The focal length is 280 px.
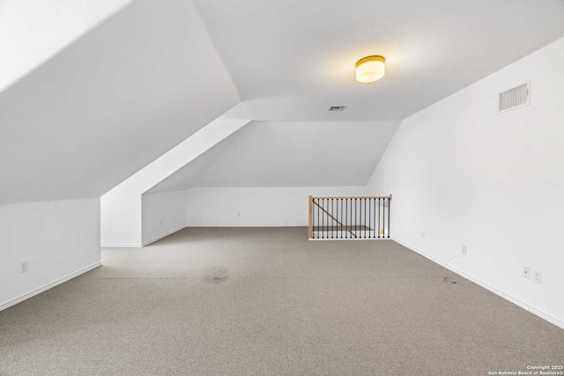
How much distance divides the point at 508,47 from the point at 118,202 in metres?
6.12

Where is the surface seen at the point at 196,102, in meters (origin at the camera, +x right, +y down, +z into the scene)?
(-1.04, -1.03, 3.37)

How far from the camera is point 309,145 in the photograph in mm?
6273

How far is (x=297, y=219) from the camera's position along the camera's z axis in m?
7.89

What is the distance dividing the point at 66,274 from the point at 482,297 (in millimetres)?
4935

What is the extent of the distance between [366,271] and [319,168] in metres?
3.59

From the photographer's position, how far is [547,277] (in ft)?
8.32

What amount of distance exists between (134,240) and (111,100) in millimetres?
3717

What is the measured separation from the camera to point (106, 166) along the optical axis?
3486 millimetres

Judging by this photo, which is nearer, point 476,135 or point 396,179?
point 476,135

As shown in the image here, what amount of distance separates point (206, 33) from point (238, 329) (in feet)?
8.07

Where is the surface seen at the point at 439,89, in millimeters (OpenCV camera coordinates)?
(2081, -1306, 3693)

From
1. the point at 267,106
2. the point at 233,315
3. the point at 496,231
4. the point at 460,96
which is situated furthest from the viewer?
the point at 267,106

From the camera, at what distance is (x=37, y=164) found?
2531 millimetres

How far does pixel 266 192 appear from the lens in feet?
25.9

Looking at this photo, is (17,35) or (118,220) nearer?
(17,35)

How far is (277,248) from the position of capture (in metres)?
5.25

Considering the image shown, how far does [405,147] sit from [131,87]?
4.72 m

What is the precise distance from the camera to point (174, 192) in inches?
275

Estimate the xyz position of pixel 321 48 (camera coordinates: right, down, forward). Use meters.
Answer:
(0.36, -1.27, 2.55)

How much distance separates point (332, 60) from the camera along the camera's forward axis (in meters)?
2.78

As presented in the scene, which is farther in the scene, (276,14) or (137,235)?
(137,235)

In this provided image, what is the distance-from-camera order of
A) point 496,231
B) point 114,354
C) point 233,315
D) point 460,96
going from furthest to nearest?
point 460,96
point 496,231
point 233,315
point 114,354
